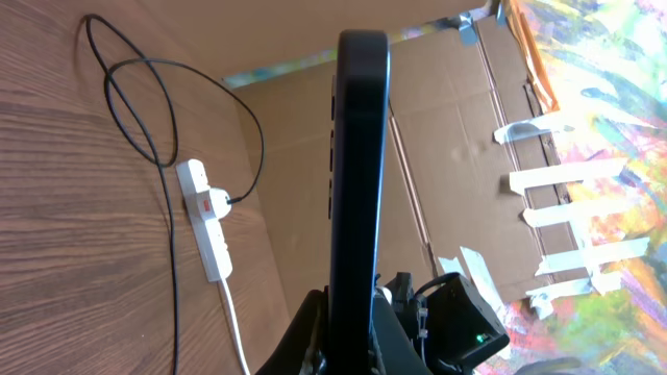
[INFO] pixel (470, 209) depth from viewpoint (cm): 96.5
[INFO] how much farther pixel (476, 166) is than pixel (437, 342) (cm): 68.8
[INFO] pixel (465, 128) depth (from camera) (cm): 97.1
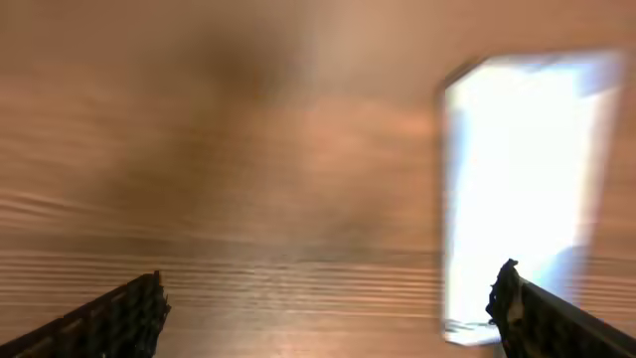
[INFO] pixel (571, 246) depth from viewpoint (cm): 18.6
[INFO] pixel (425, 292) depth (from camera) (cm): 18.0
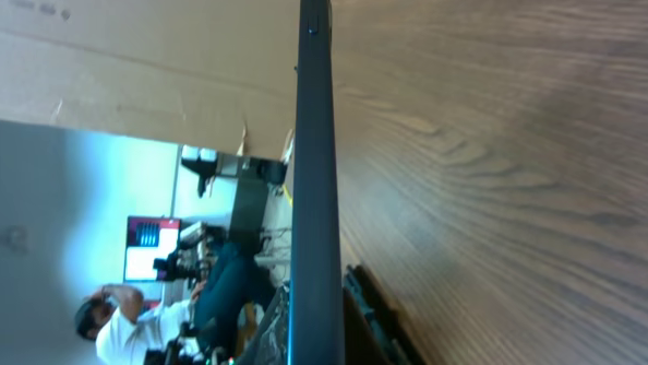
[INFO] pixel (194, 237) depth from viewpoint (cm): 320.7
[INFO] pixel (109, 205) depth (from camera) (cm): 330.7
